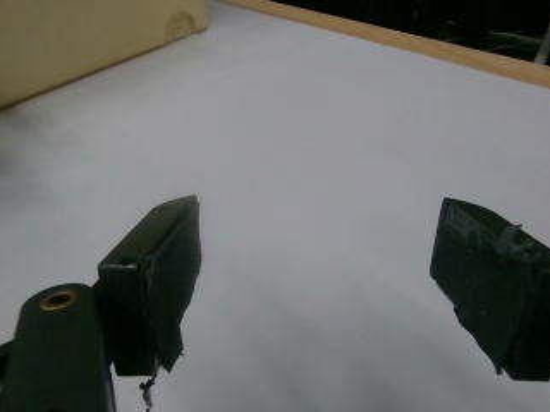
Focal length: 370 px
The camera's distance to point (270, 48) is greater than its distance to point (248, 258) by 21.8 cm.
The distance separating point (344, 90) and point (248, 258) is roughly 21.8 cm.
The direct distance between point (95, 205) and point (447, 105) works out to 30.7 cm.
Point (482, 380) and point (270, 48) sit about 39.9 cm from each other.
